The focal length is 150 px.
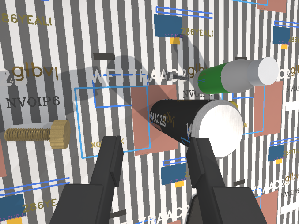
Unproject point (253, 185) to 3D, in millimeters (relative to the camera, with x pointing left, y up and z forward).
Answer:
(-229, -163, 326)

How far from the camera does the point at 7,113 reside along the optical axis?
0.632ft

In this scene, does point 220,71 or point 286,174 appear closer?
point 220,71

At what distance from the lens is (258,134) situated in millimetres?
317

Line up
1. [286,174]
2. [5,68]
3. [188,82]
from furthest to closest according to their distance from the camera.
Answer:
[286,174] > [188,82] > [5,68]

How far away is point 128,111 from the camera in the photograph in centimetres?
23.6

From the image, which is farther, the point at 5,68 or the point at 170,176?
the point at 170,176

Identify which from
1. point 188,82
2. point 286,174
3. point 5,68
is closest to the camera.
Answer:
point 5,68

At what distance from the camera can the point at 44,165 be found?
21.0 centimetres

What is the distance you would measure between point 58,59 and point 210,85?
0.722 ft

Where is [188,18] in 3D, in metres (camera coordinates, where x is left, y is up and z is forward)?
(-0.066, 0.158, 0.251)

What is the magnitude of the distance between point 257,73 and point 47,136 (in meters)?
0.254

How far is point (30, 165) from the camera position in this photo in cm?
20.5

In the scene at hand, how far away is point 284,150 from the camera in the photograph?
34.3 centimetres

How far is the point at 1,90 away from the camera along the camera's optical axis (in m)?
0.189

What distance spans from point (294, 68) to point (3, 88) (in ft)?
1.750

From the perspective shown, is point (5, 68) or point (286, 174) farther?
point (286, 174)

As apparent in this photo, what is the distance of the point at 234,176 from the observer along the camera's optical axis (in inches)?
12.16

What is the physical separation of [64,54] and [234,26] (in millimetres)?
296

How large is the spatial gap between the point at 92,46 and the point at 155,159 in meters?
0.205

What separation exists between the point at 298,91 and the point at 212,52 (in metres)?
0.245

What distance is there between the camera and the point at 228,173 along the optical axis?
0.304m

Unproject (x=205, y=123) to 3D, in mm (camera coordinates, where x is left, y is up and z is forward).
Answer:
(-45, -9, 120)
